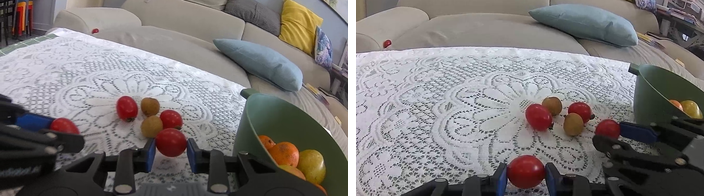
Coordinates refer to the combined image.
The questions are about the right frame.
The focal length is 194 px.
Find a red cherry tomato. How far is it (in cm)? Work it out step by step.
Position in the image: (526, 171)
Opposite edges: (526, 154), (526, 189)
Span in the image = 189 - 154 = 35 px
Physical span ≈ 2.7 cm
Distance from the camera = focal length × physical span / span in the image = 194 × 2.7 / 35 = 15.0 cm
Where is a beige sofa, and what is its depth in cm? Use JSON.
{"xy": [481, 2], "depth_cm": 98.2}
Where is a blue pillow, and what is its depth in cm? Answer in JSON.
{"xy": [584, 22], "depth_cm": 66.3}
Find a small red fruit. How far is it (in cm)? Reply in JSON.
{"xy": [387, 43], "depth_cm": 52.3}
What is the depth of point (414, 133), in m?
0.205
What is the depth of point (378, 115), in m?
0.218
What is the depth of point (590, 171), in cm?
19.6
